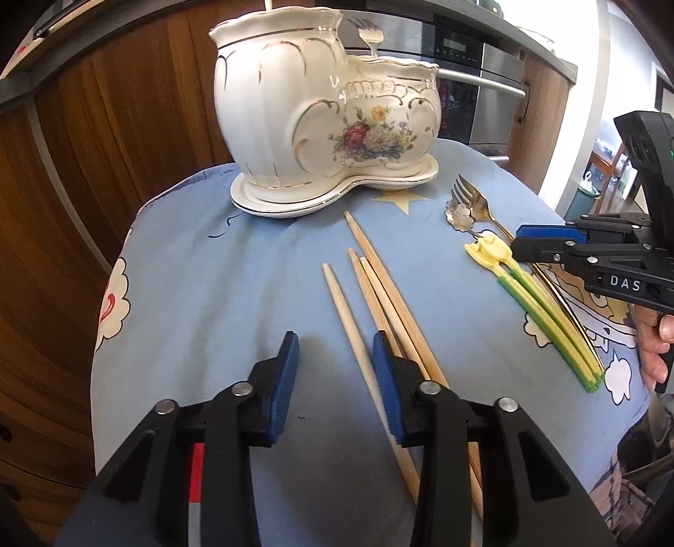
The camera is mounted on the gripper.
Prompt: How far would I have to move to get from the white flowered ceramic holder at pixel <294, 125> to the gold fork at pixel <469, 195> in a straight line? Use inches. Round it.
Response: 6

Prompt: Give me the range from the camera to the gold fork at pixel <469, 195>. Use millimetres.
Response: 195

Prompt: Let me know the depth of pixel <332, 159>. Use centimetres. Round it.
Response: 16

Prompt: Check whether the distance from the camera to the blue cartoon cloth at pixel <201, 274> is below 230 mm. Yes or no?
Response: Yes

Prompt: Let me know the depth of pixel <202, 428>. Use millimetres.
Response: 60

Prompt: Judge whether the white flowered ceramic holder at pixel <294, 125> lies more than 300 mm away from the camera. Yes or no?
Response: No

